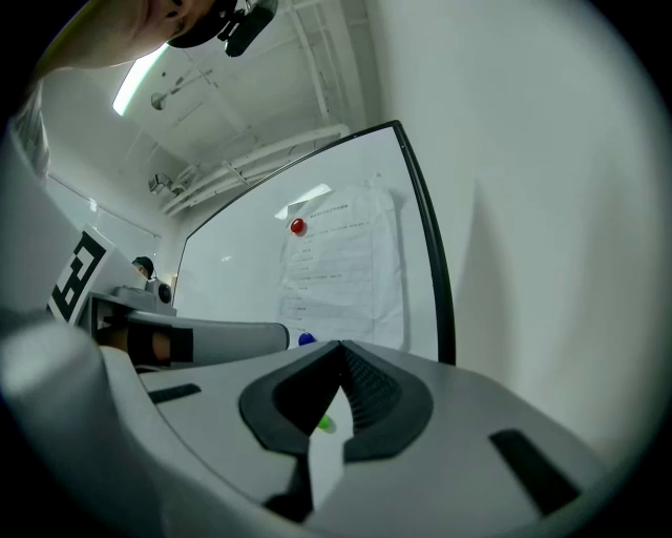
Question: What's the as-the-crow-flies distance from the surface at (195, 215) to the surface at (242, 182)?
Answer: Just about 58.6 inches.

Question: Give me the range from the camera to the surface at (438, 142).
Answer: Maybe 11.3 inches.

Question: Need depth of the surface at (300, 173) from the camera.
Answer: 13.6 inches or so.

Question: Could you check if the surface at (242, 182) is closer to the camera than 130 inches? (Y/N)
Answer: Y.

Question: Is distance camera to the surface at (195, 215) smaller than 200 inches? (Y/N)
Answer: Y.

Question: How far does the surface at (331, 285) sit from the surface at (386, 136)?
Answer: Roughly 12.3 inches in a straight line.

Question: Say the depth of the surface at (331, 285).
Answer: 9.0 inches, roughly.

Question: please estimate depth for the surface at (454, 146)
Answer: It's 10.4 inches away.

